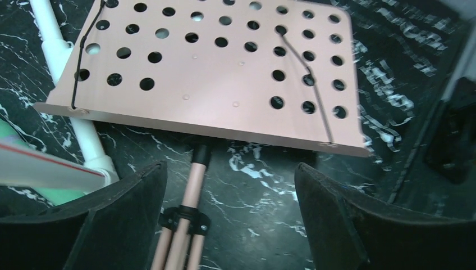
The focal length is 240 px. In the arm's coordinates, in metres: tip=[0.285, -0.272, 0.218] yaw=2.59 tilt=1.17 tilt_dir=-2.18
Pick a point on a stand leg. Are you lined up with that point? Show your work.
Stand leg: pixel (165, 235)
Spot straight below the gripper: (213, 191)
Gap right in the picture ≈ -0.059 m
Gap up in the picture ≈ -0.057 m
Picture right, in the arm's axes = (cos(yaw), sin(yaw)) = (cos(2.59), sin(2.59)) = (-0.852, 0.524)
Picture up, in the arm's axes = (-sin(yaw), cos(yaw)) = (-0.524, -0.852)
Move = gap right × picture right + gap up × picture up = -0.059 × (-0.852, 0.524) + (-0.057) × (-0.524, -0.852) = (0.080, 0.018) m
New position = tip + move = (0.285, -0.272) + (0.080, 0.018) = (0.365, -0.254) m
Distance to move = √(0.080² + 0.018²) = 0.082 m
Lined up (within 0.02 m)? 0.082 ≥ 0.02, so no
